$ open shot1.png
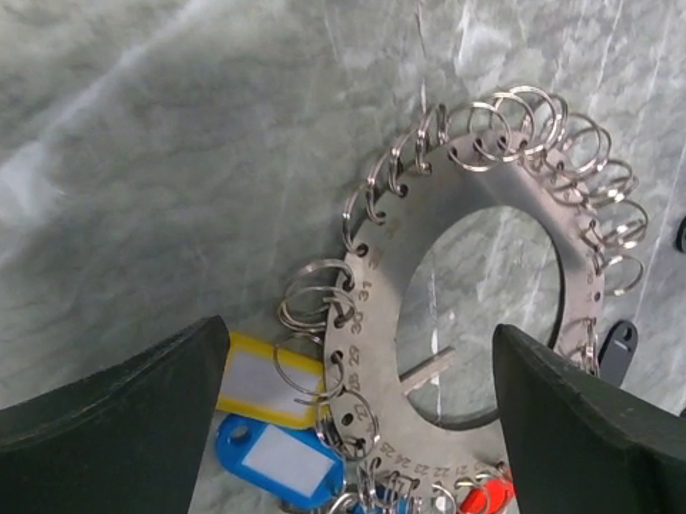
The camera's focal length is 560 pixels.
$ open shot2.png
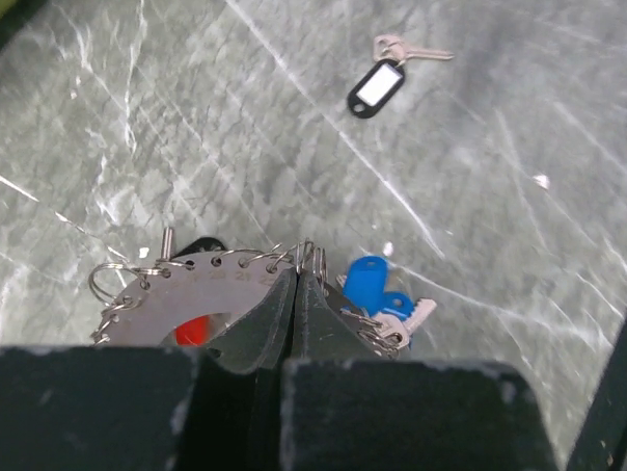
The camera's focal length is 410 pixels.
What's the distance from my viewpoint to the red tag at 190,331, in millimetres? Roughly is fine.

I'd say 198 millimeters.

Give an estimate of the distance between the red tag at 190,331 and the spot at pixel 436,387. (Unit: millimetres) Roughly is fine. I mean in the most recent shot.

183 millimeters

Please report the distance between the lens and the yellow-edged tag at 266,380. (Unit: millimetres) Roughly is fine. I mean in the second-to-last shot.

The depth is 169 millimeters.

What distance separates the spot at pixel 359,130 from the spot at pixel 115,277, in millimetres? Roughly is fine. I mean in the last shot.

My estimate is 171 millimeters.

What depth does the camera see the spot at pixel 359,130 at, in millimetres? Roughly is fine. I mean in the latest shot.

I'd say 258 millimeters.

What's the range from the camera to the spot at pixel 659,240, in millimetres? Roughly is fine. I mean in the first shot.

Its depth is about 258 millimeters.

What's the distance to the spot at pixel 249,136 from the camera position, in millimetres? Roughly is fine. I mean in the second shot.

Estimated at 257 millimeters.

